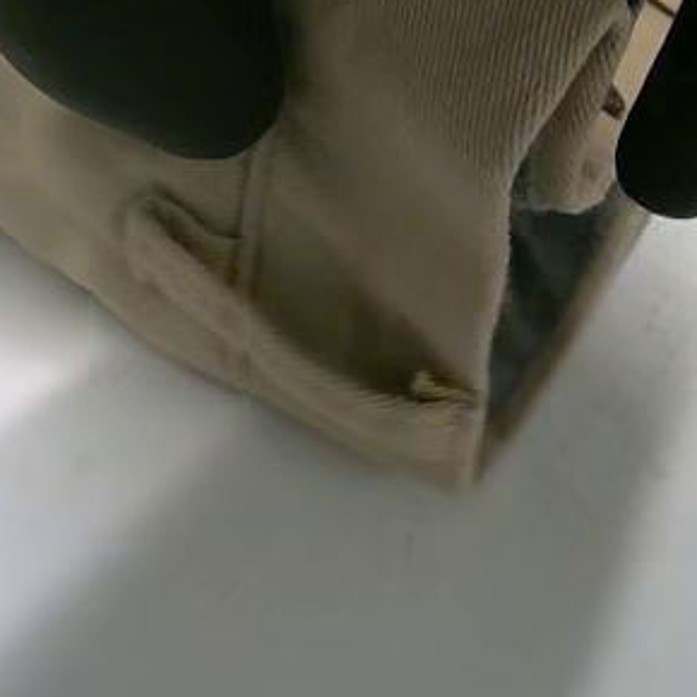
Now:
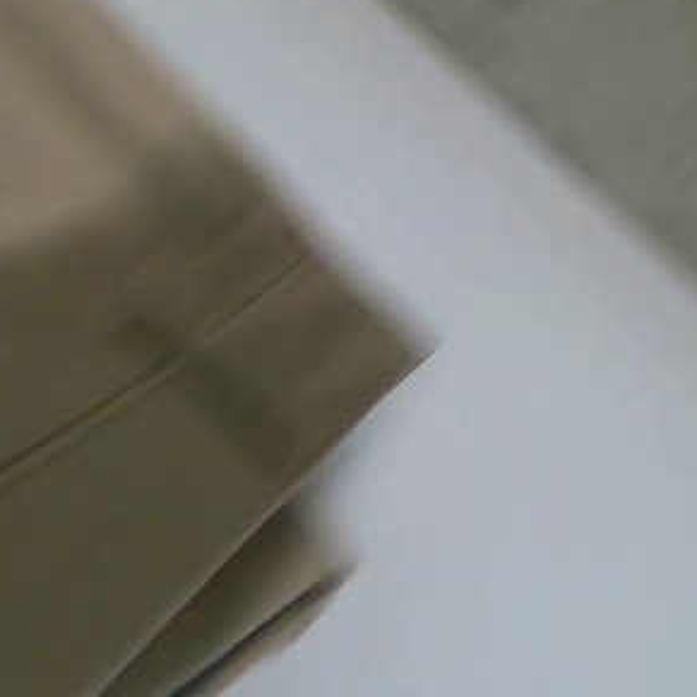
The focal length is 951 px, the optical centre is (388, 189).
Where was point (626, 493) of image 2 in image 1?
out of view
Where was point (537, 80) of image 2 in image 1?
out of view
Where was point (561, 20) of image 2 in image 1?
out of view
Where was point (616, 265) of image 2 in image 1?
out of view
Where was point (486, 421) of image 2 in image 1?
out of view
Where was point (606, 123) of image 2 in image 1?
out of view
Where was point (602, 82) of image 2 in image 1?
out of view
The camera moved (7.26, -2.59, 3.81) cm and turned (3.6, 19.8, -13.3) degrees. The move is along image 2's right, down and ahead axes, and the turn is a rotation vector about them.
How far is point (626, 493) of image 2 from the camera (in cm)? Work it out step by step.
In image 1: out of view, so can't triangulate
Estimated depth ≈ 37.9 cm
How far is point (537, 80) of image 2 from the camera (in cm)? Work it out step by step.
In image 1: out of view, so can't triangulate
Estimated depth ≈ 67.6 cm
